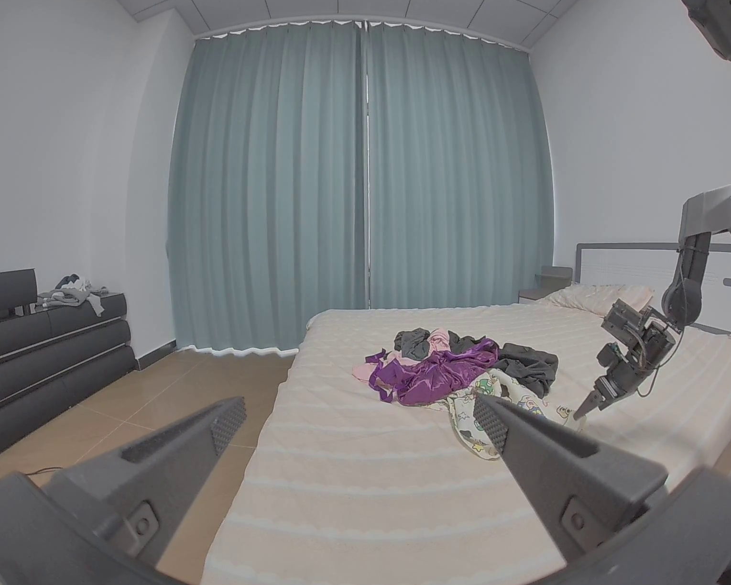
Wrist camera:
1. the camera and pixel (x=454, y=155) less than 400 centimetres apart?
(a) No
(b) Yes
b
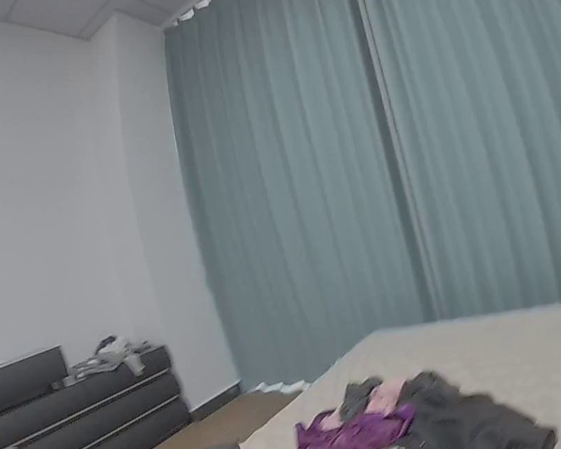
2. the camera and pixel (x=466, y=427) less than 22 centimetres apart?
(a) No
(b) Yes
a
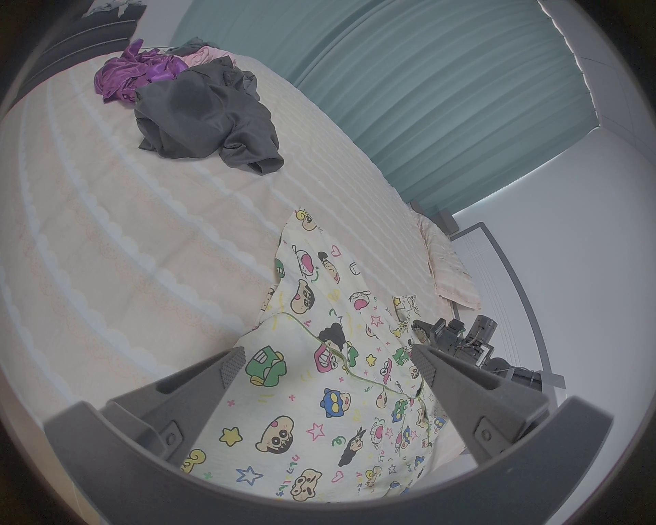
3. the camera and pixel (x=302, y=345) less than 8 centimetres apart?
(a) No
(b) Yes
a
